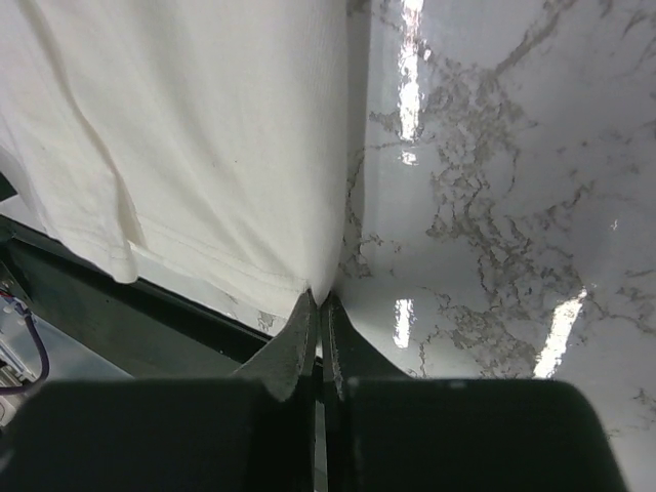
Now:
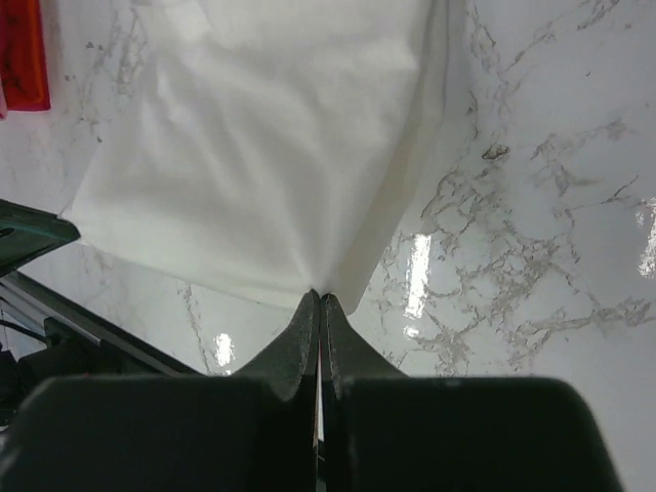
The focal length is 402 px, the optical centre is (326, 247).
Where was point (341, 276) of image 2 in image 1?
moved
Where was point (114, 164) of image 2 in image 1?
out of view
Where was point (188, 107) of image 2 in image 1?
out of view
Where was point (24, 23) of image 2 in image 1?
out of view
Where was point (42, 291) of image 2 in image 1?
out of view
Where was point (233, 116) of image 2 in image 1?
out of view
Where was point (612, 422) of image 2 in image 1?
out of view
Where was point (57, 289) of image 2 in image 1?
out of view
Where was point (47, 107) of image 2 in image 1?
out of view
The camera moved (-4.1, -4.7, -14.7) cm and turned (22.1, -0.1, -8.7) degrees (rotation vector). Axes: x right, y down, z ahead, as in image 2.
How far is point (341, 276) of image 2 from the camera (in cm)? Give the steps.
In image 1: it moved, so can't triangulate
Depth ≈ 15.7 cm
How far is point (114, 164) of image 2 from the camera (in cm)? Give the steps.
In image 1: out of view, so can't triangulate
Depth ≈ 26.2 cm
